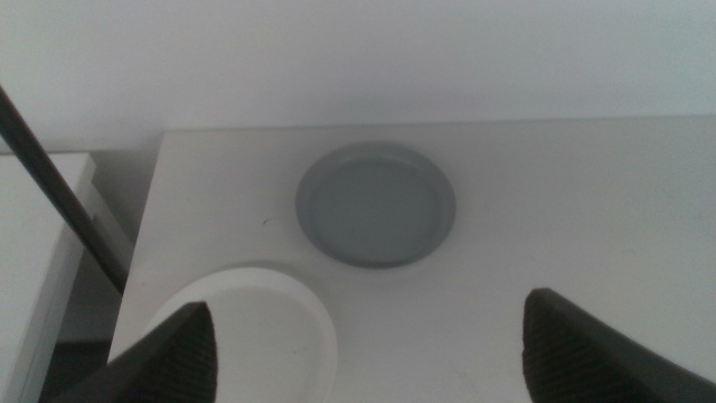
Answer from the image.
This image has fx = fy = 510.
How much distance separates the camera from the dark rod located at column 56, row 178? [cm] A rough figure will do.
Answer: approx. 43 cm
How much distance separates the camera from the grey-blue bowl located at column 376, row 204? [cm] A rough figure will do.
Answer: approx. 60 cm
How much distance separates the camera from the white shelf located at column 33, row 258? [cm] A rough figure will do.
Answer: approx. 55 cm
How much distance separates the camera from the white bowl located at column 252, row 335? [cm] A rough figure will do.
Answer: approx. 50 cm
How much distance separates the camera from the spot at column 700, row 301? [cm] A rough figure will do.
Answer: approx. 53 cm
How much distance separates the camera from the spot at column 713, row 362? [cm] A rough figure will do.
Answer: approx. 49 cm
